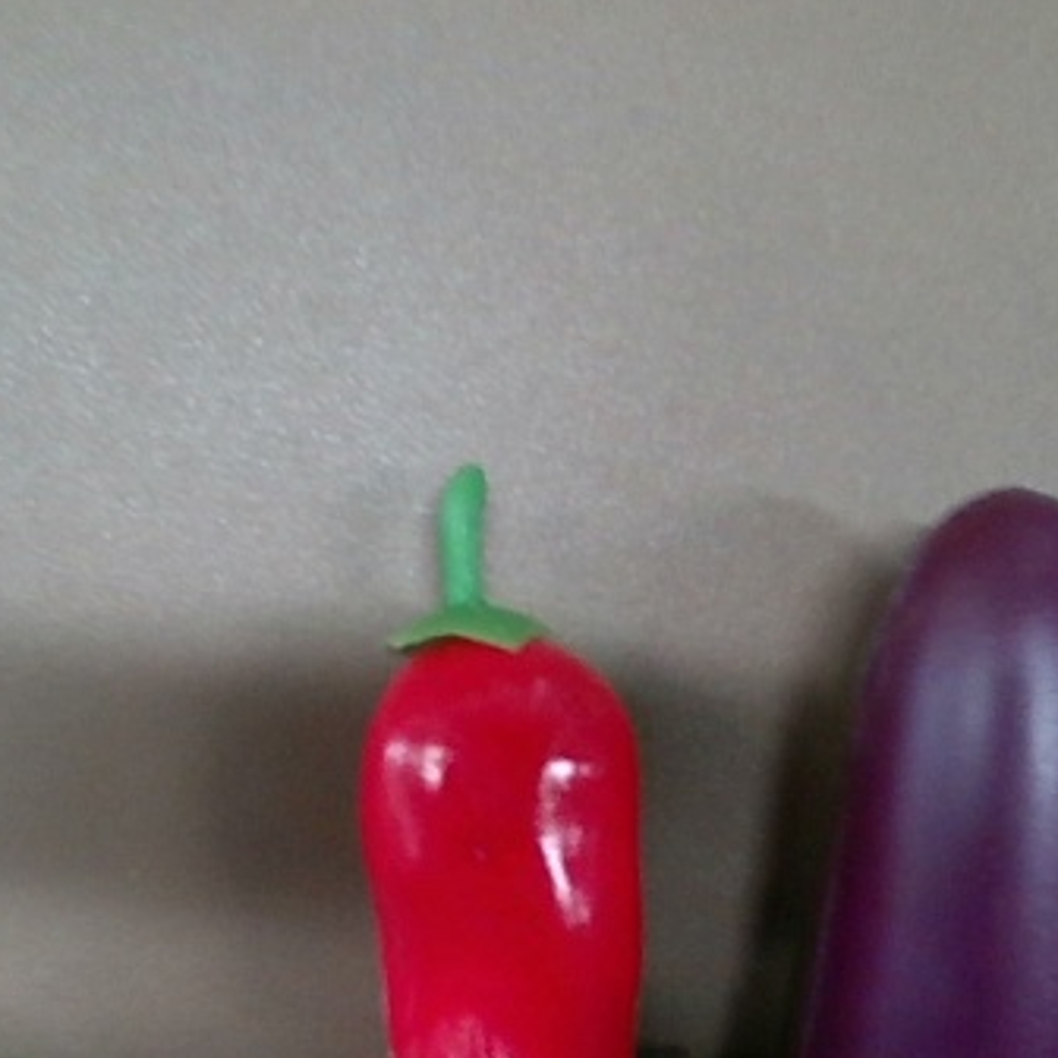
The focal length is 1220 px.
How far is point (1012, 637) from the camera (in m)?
0.125
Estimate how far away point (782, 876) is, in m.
0.160
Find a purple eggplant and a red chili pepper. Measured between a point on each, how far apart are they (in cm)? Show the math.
Purple eggplant: at (1002, 902), depth ≈ 12.4 cm
Red chili pepper: at (499, 754), depth ≈ 13.3 cm
Difference in the image plane ≈ 5.3 cm
Depth difference = 13.3 − 12.4 = 0.9 cm
Total distance = √(difference in the image plane² + depth difference²) = √(5.3² + 0.9²) = 5.4 cm
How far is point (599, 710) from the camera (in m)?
0.137
